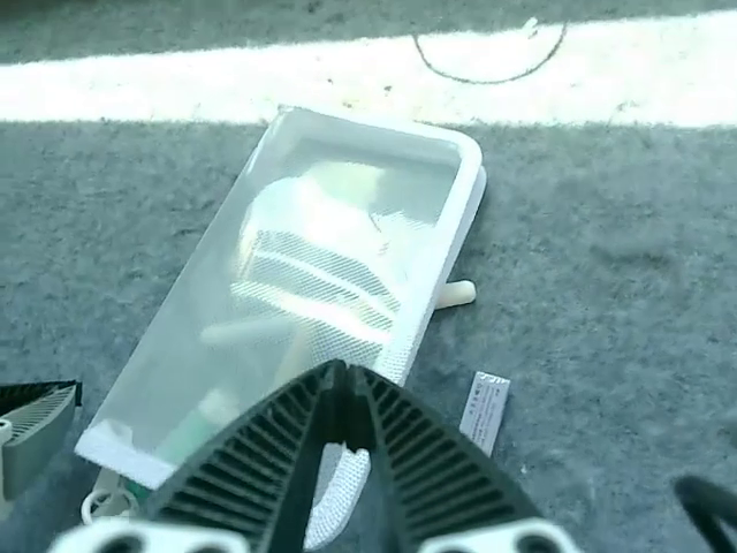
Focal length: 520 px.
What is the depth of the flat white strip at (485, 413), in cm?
21.1
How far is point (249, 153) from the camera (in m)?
0.316
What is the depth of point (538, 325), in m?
0.245
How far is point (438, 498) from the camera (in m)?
0.084
